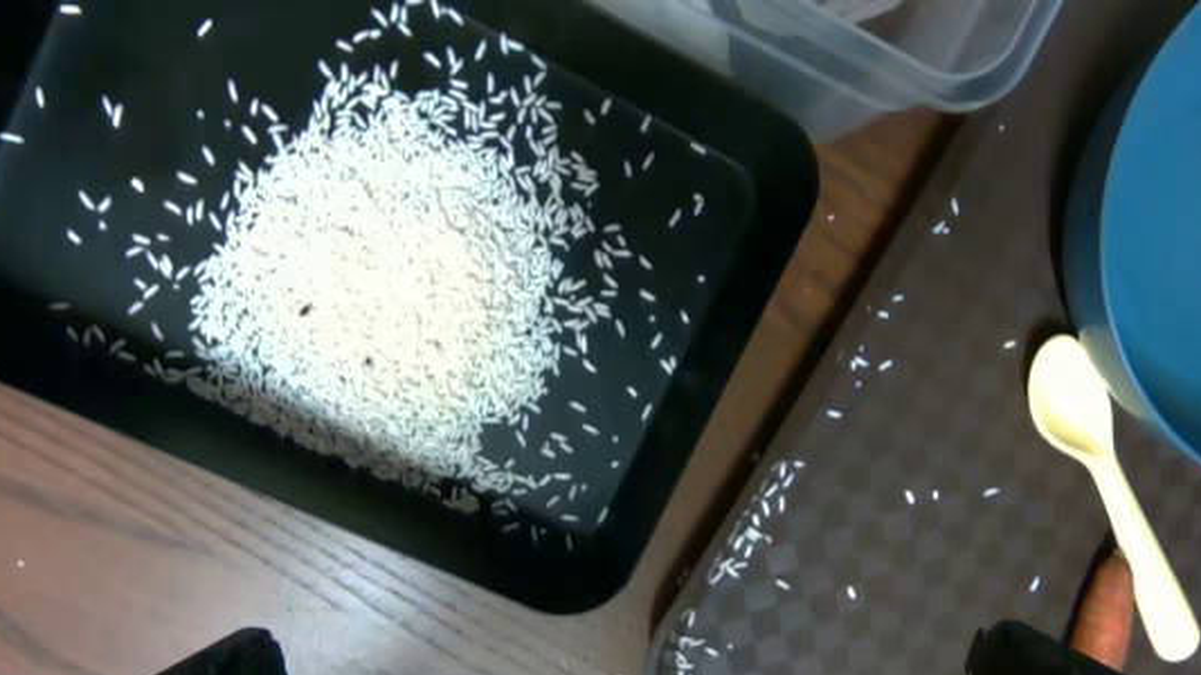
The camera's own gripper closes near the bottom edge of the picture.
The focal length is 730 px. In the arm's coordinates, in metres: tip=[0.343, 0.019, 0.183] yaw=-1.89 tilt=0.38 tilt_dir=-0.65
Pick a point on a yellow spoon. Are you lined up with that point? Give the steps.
Yellow spoon: at (1071, 406)
Going straight down, the gripper lands at: (557, 445)
Gap right in the image ~ 0.205 m
Gap up in the image ~ 0.016 m
Image right, in the arm's axes = (cos(yaw), sin(yaw)) = (cos(-1.89), sin(-1.89)) = (-0.314, -0.949)
Image up, in the arm's axes = (-sin(yaw), cos(yaw)) = (0.949, -0.314)
Move = gap right * image right + gap up * image up = 0.205 * (-0.314, -0.949) + 0.016 * (0.949, -0.314) = (-0.049, -0.200) m
Target = tip + move = (0.343, 0.019) + (-0.049, -0.200) = (0.294, -0.181) m
Length of the move = sqrt((-0.049)**2 + (-0.200)**2) = 0.206 m
Lined up (within 0.02 m)? 0.206 >= 0.02, so no
